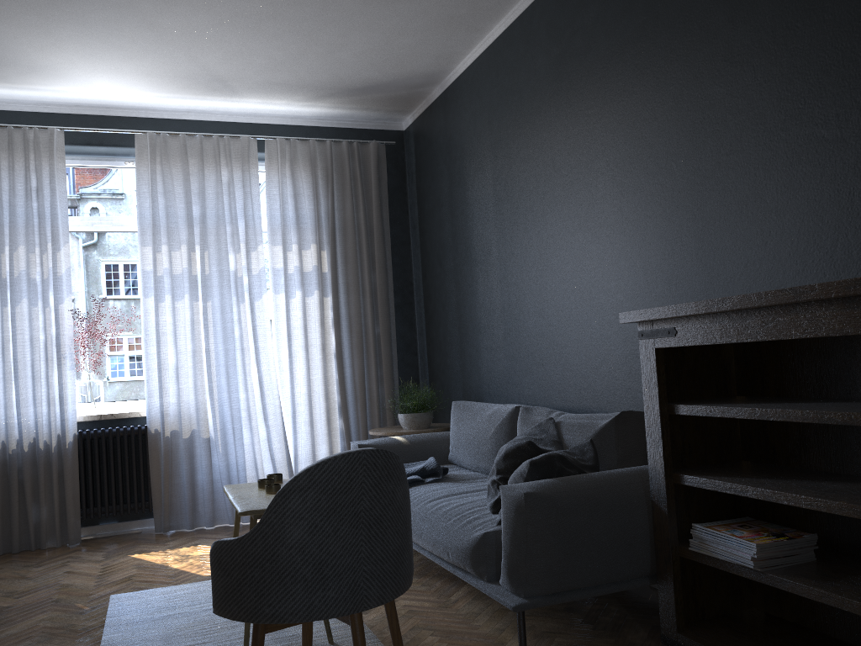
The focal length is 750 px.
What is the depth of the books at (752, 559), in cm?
234.2
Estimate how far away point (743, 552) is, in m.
2.340
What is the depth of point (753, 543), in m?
2.333
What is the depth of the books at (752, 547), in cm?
233.9
